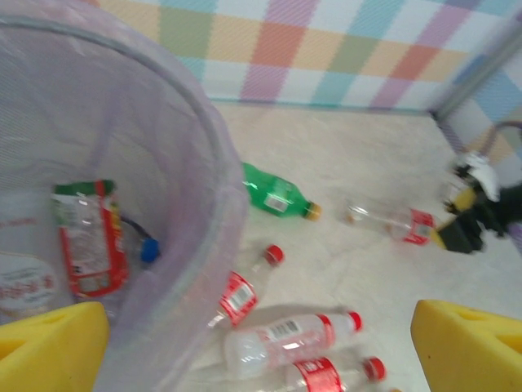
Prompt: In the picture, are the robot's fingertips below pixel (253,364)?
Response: No

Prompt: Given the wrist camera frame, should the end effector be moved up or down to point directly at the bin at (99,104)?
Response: Up

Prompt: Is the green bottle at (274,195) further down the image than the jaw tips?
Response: No

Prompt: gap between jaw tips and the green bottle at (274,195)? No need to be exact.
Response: 414 mm

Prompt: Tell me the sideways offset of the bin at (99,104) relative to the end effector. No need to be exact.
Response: 141 mm left

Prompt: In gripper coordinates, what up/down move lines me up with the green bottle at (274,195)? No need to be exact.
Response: 147 mm down

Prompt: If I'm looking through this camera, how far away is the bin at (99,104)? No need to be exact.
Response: 285 mm

